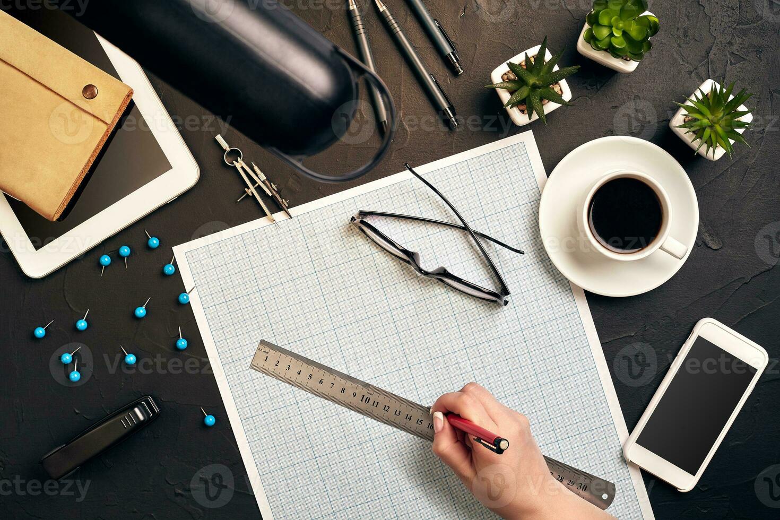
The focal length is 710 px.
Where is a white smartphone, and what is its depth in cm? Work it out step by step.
Location: (695, 404)
Opposite edges: (653, 474), (738, 334)
Span in pixels = √((738 − 653)² + (474 − 334)²) = 164 px
Real span ≈ 13.8 cm
Distance = focal length × real span ÷ span in pixels = 710 × 13.8 ÷ 164 = 59.7 cm
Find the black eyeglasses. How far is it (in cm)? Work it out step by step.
Location: (438, 271)
Opposite edges: (360, 210), (509, 293)
Span in pixels = √((509 − 360)² + (293 − 210)²) = 171 px
Real span ≈ 14.4 cm
Distance = focal length × real span ÷ span in pixels = 710 × 14.4 ÷ 171 = 59.8 cm
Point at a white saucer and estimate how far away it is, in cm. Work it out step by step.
Location: (573, 196)
Opposite edges: (586, 288), (640, 139)
Span in pixels = √((640 − 586)² + (288 − 139)²) = 158 px
Real span ≈ 12.9 cm
Distance = focal length × real span ÷ span in pixels = 710 × 12.9 ÷ 158 = 58.0 cm
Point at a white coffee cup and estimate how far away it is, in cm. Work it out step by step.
Location: (661, 234)
Opposite edges: (585, 197), (687, 248)
Span in pixels = √((687 − 585)² + (248 − 197)²) = 114 px
Real span ≈ 8.7 cm
Distance = focal length × real span ÷ span in pixels = 710 × 8.7 ÷ 114 = 54.2 cm
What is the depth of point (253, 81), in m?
0.379
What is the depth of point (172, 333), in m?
0.612
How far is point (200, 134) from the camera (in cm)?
60.4
